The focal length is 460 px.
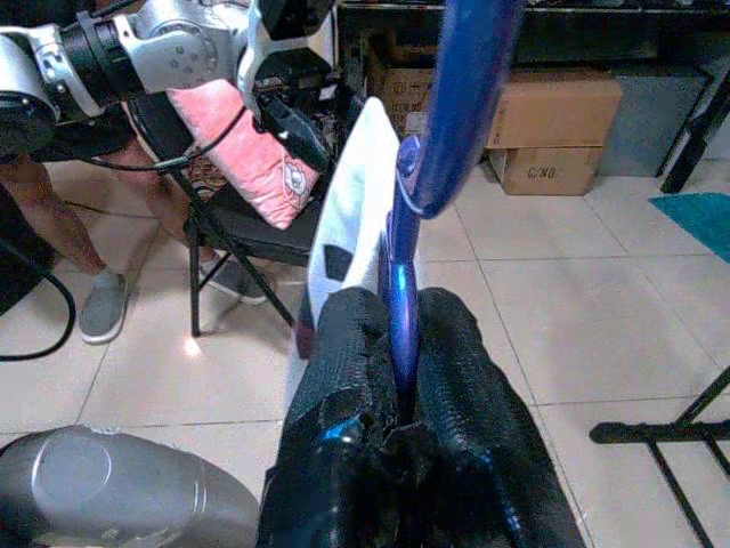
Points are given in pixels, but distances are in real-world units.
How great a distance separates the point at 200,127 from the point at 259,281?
348mm

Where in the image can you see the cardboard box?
(566, 143)

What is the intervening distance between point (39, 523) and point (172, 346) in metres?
0.92

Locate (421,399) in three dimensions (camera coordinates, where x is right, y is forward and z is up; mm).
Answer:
(8, 67, -19)

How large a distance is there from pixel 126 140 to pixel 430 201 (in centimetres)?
113.4

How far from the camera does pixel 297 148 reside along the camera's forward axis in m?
0.33

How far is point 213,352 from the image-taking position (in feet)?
3.85

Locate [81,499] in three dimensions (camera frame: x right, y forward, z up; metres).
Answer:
(-0.201, 0.322, -0.163)

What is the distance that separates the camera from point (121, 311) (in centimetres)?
125.5

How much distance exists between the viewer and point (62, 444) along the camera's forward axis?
12.94 inches

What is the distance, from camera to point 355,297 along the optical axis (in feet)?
0.27

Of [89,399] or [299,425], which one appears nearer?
[299,425]

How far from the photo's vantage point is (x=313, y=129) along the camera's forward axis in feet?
1.04

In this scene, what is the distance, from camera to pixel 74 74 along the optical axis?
1.087 feet

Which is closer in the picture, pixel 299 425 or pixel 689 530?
pixel 299 425

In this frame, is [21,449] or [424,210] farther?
[21,449]

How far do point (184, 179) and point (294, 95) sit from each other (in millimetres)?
627

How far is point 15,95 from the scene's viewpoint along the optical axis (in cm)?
30.6
